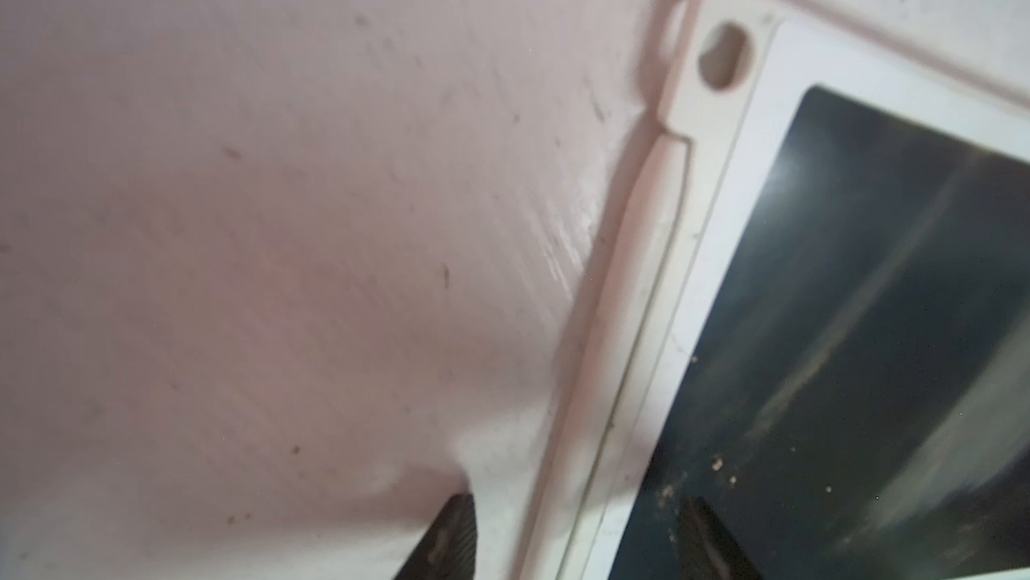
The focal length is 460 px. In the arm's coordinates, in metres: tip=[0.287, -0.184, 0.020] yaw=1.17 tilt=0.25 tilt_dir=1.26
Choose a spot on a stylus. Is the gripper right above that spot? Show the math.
Stylus: pixel (625, 299)
Going straight down, the gripper lands at: (561, 485)
Error right in the image ≈ 0.012 m
Error up in the image ≈ 0.043 m
Image right, in the arm's axes = (cos(yaw), sin(yaw)) = (cos(1.17), sin(1.17)) = (0.390, 0.921)
Image up, in the arm's axes = (-sin(yaw), cos(yaw)) = (-0.921, 0.390)
Move = error right · image right + error up · image up = 0.012 · (0.390, 0.921) + 0.043 · (-0.921, 0.390) = (-0.035, 0.028) m
Goal = tip + move = (0.287, -0.184) + (-0.035, 0.028) = (0.252, -0.156) m
Length of the move = √((-0.035)² + 0.028²) = 0.045 m
Lined up (within 0.02 m)? 0.045 ≥ 0.02, so no
